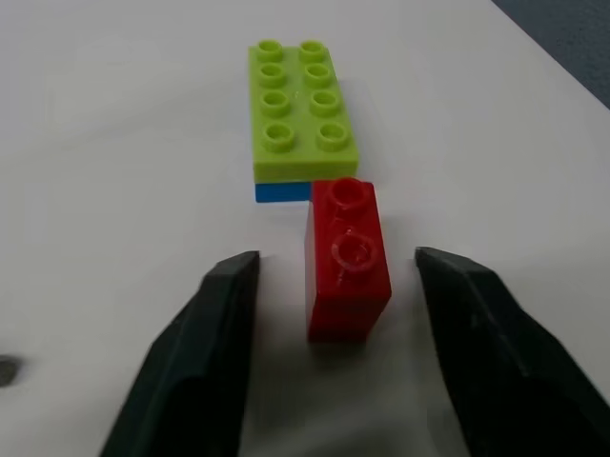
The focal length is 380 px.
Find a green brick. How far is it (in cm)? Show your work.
Pixel: (303, 142)
Endpoints: (251, 112), (345, 108)
Apparent size = √((345 - 251)² + (112 - 108)²) = 94 px
Physical size ≈ 3.1 cm
Depth = focal length × physical size / apparent size = 380 × 3.1 / 94 = 12.5 cm
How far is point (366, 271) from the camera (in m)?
0.077
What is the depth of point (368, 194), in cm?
8.9
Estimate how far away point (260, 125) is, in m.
0.117
